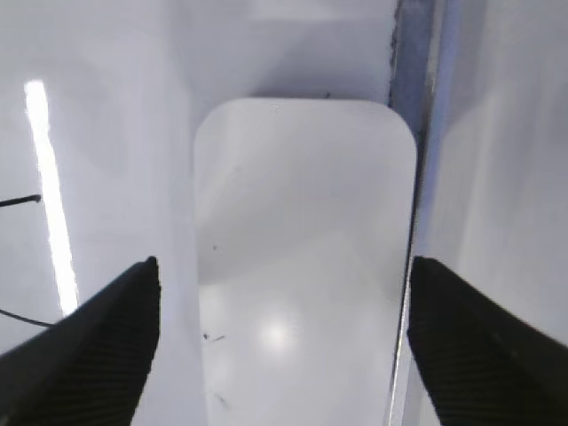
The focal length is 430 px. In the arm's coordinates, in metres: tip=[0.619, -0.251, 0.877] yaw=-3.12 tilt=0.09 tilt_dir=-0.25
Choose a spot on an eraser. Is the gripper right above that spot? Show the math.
Eraser: at (302, 194)
Spot straight below the gripper: (283, 277)
Error right in the picture ≈ 0.005 m
Error up in the picture ≈ 0.025 m
Picture right, in the arm's axes = (cos(yaw), sin(yaw)) = (cos(-3.12), sin(-3.12)) = (-1.000, -0.022)
Picture up, in the arm's axes = (-sin(yaw), cos(yaw)) = (0.022, -1.000)
Move = error right × picture right + error up × picture up = 0.005 × (-1.000, -0.022) + 0.025 × (0.022, -1.000) = (-0.004, -0.025) m
New position = tip + move = (0.619, -0.251) + (-0.004, -0.025) = (0.615, -0.276) m
Distance to move = √((-0.004)² + (-0.025)²) = 0.025 m
Lined up (within 0.02 m)? 0.025 ≥ 0.02, so no
